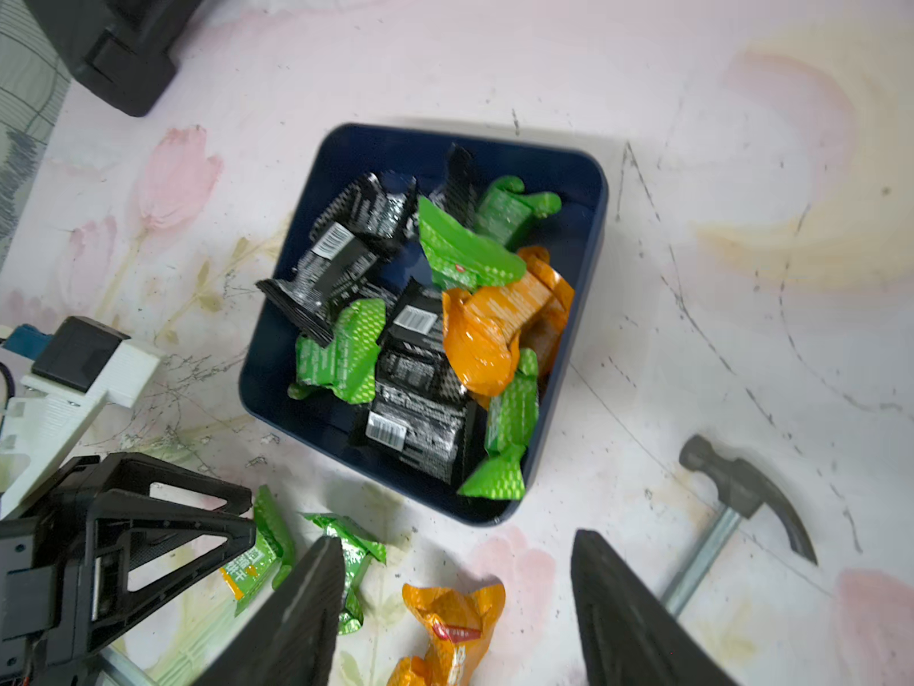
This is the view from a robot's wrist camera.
[request] Distance from the jaw tips to the orange packet at (450, 624) along the approach axis? No need to be exact.
[reply] The fingertips would come level with the orange packet at (450, 624) after a forward move of 2 inches.
[request] Compute the distance from the fingertips to the navy storage box at (528, 163). No need to be exact.
[reply] Straight-line range from the fingertips to the navy storage box at (528, 163): 8 inches.
[request] I'm aiming for the hammer at (742, 480): left or right from here?
[reply] With respect to the fingers, the hammer at (742, 480) is located on the right.
